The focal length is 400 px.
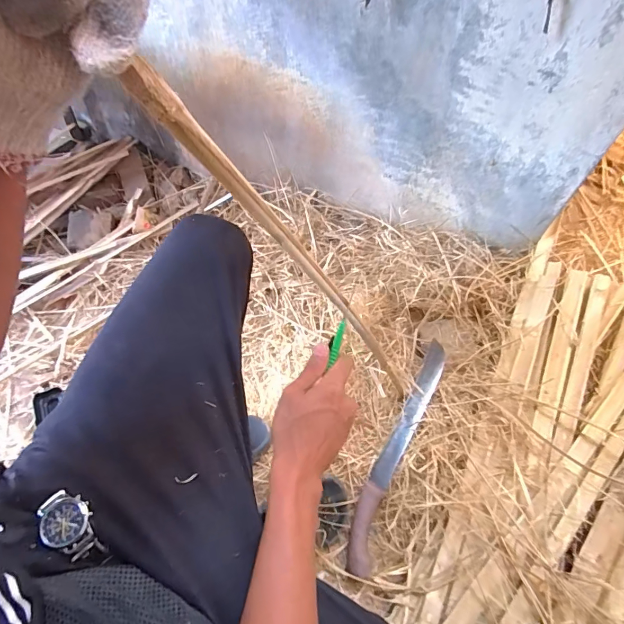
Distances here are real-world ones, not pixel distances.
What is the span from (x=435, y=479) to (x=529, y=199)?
558mm

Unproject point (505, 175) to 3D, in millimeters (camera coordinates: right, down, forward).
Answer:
(371, -261, 766)

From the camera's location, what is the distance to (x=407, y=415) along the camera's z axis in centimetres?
71.5

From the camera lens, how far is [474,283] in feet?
2.69

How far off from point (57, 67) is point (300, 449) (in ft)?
1.04

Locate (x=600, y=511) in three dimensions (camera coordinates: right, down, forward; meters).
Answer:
(0.416, 0.288, 0.577)

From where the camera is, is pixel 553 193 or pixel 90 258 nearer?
pixel 553 193

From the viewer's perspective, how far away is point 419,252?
0.88 metres

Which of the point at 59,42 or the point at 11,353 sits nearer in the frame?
the point at 59,42

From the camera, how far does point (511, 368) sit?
712 mm

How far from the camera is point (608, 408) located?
659mm

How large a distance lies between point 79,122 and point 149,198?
1.347ft

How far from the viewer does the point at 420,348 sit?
796 millimetres

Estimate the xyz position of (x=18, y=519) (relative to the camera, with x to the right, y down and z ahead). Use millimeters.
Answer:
(-254, 180, 346)

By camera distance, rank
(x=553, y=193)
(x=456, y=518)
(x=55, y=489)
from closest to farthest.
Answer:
(x=55, y=489) → (x=456, y=518) → (x=553, y=193)

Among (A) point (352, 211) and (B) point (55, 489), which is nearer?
(B) point (55, 489)

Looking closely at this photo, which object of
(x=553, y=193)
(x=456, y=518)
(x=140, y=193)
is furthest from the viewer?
(x=140, y=193)

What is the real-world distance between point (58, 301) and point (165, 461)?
702 mm

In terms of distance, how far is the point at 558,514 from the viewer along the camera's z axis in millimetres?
591

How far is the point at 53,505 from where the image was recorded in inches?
13.86

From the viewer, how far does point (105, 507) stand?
0.35 meters

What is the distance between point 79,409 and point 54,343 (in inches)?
20.89

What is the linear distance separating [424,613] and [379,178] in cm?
79.4
